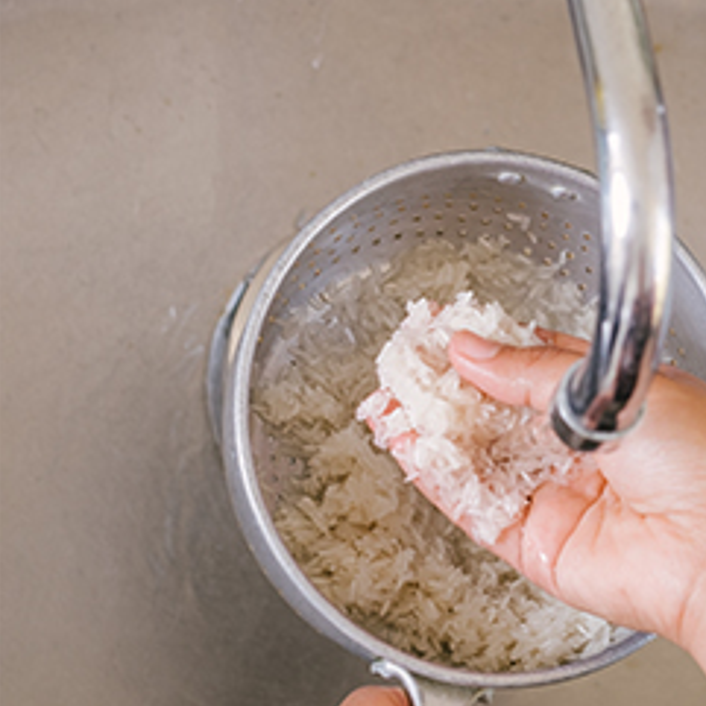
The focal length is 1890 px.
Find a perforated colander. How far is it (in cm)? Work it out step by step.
Location: (379, 238)
Endpoints: (314, 625), (519, 156)
Size in the image = √((519 − 314)² + (625 − 156)²) = 512 px
Physical size ≈ 15.4 cm
Depth = focal length × physical size / size in the image = 1890 × 15.4 / 512 = 56.8 cm
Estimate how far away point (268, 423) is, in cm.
56.8
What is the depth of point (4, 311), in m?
0.613
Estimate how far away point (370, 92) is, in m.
0.650
